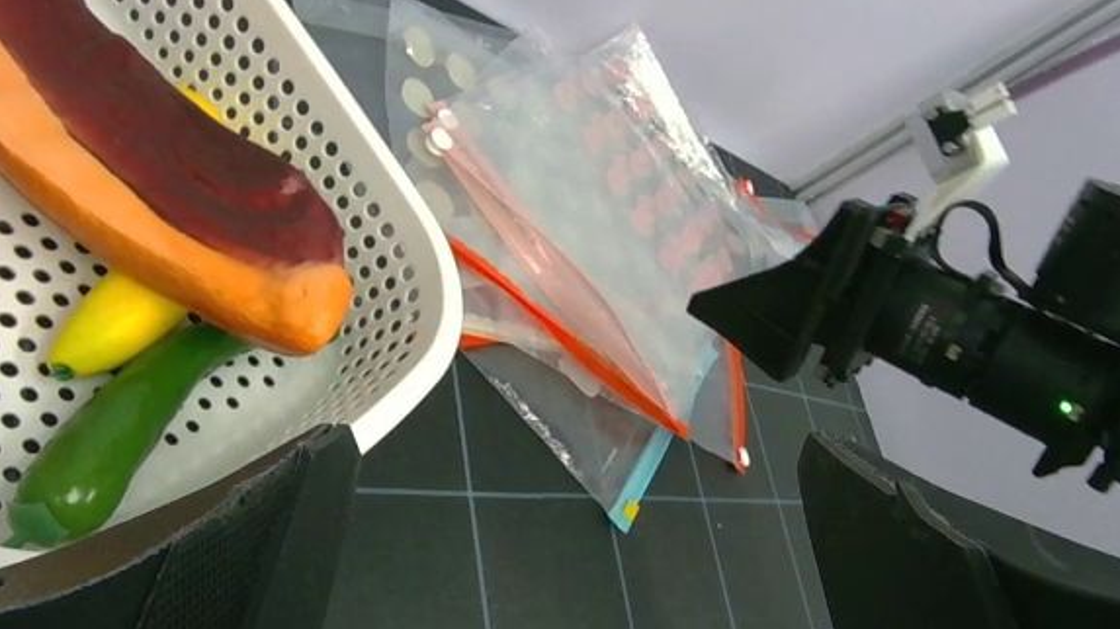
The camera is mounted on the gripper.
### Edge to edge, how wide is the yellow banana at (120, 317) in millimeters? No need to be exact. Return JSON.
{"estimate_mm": 26}

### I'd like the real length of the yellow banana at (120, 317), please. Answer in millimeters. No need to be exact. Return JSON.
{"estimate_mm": 44}

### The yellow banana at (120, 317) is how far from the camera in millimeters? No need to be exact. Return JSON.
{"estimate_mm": 294}

